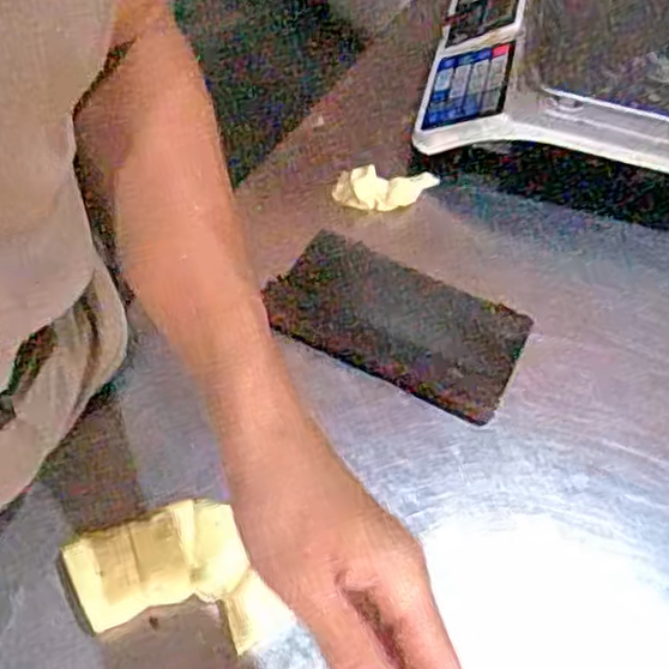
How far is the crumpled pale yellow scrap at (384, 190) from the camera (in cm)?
73.2
